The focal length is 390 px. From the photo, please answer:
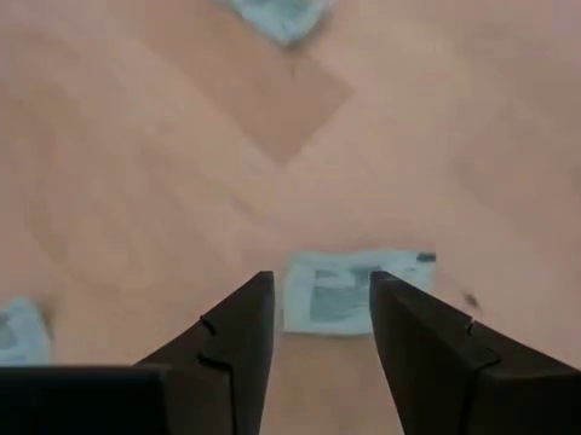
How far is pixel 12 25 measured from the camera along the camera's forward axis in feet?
0.578

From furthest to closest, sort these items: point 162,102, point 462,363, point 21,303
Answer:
1. point 162,102
2. point 21,303
3. point 462,363

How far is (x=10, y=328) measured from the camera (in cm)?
14.6

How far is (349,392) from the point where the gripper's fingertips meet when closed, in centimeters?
6.0

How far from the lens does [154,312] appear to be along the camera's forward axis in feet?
0.492

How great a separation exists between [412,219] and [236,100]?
9.1 cm

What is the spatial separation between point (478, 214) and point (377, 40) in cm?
9.1

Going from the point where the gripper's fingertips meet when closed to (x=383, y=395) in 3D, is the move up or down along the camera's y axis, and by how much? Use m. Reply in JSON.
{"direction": "down", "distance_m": 0.048}

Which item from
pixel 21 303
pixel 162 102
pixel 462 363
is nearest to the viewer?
pixel 462 363

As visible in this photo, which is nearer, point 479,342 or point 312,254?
point 479,342

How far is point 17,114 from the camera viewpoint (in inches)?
6.56

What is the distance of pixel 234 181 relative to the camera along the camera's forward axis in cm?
16.3

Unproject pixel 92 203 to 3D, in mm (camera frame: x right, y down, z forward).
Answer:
(-81, -6, 159)

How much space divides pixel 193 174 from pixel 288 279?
0.194 feet

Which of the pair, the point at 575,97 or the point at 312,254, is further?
the point at 575,97

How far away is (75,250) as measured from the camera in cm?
15.4

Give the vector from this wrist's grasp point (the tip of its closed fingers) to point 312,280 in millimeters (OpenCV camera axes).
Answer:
(0, 6, 45)

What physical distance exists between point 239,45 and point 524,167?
137 mm

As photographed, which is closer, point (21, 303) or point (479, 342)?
point (479, 342)

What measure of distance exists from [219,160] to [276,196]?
29 mm

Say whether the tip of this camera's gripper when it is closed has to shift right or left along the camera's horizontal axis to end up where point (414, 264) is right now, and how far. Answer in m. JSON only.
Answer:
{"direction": "right", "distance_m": 0.041}

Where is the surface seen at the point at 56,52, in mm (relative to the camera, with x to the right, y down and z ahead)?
(-106, -75, 174)

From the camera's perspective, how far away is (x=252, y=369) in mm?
73

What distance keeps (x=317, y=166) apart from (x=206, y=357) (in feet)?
0.383

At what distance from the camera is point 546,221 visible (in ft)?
0.536

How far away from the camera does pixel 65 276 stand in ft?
0.498

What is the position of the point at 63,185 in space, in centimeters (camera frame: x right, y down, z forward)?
(-9.4, -1.3, 16.0)
